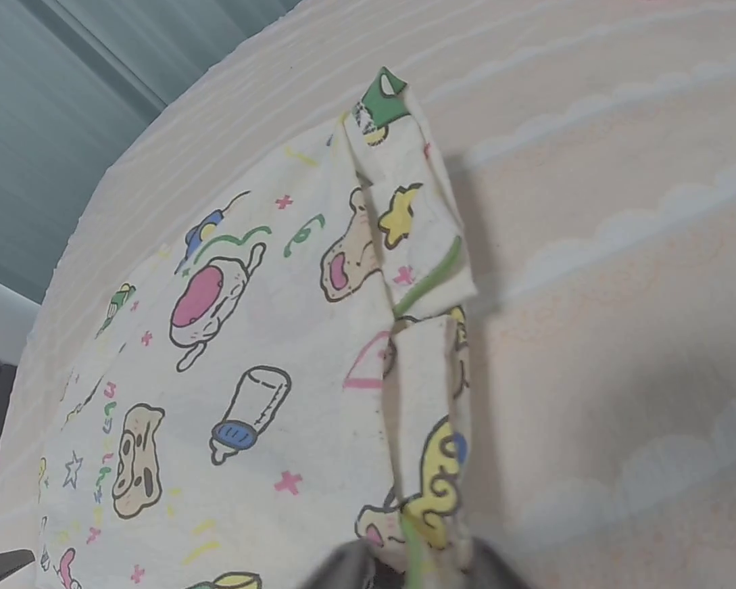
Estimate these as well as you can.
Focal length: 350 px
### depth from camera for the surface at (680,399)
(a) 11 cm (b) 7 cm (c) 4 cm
(b) 7 cm

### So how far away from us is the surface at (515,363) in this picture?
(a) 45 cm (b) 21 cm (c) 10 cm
(c) 10 cm

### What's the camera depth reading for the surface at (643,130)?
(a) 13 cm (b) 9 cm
(a) 13 cm

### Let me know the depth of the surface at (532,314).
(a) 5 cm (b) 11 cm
(b) 11 cm

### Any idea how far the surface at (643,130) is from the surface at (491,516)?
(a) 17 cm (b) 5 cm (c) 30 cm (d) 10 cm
(a) 17 cm

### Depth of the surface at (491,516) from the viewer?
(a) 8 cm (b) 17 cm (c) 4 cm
(a) 8 cm

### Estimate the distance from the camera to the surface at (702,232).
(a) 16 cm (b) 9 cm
(b) 9 cm

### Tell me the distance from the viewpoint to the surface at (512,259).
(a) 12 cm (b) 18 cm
(a) 12 cm

